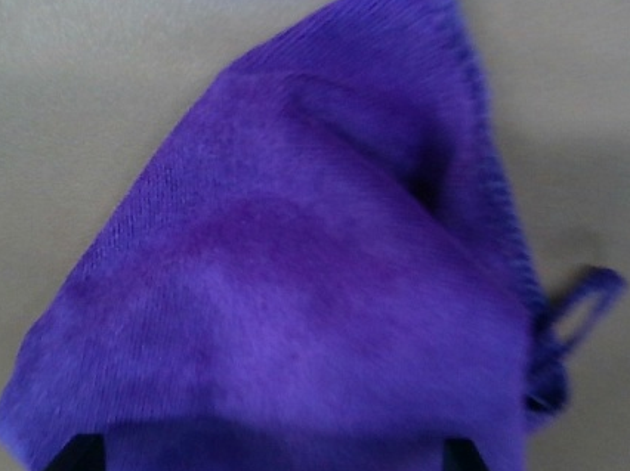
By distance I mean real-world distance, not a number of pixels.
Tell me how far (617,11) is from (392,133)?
62 millimetres

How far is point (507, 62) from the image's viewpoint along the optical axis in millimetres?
144

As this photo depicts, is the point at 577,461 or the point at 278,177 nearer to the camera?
the point at 278,177

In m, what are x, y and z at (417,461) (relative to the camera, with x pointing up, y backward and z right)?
(-0.057, -0.144, 0.026)

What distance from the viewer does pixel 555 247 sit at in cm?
15.6

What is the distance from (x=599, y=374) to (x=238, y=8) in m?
0.144

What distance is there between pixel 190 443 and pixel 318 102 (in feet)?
0.304

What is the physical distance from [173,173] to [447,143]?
6.8 centimetres

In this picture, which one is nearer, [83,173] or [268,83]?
[268,83]

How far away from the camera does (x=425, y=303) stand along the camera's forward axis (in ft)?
0.431

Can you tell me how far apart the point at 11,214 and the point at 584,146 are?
6.38 inches

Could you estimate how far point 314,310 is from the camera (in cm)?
13.4

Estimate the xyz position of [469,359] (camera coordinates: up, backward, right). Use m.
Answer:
(-0.029, -0.134, 0.036)

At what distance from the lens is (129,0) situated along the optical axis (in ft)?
0.487

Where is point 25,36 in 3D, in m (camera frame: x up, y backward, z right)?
(0.054, -0.154, -0.078)

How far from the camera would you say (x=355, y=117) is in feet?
0.455

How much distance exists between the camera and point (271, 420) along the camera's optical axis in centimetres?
14.2

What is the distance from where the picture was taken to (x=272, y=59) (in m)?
0.139

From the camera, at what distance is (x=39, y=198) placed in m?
0.166

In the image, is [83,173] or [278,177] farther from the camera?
[83,173]
